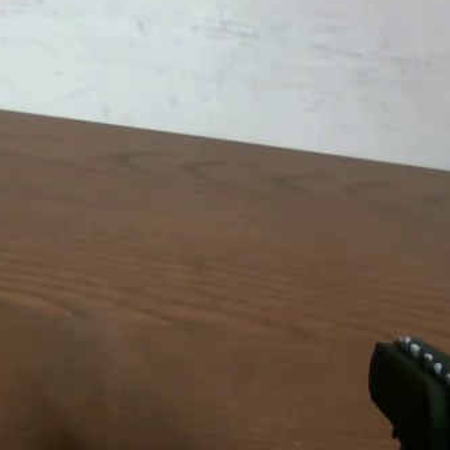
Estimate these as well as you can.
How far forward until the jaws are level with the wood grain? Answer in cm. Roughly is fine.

23 cm

